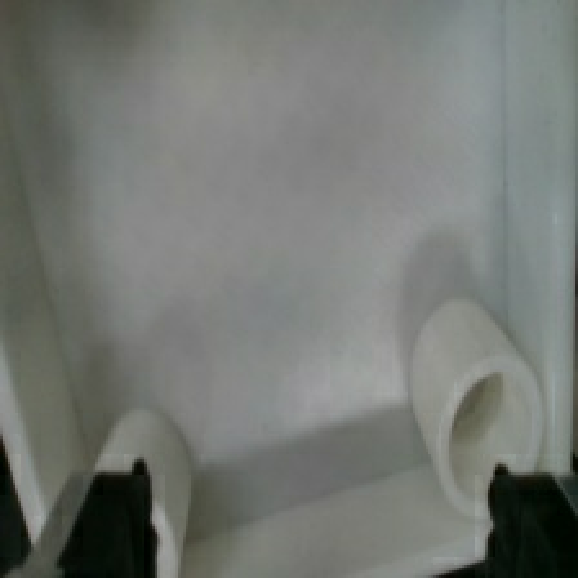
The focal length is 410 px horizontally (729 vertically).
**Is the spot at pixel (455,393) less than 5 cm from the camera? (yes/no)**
no

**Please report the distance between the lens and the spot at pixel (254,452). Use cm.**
Estimated at 15.2 cm.

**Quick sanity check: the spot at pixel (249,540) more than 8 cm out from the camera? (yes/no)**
yes

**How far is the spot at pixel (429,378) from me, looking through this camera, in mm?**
It's roughly 136 mm from the lens.

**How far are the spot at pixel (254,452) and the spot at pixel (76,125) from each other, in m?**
Looks like 0.086 m.

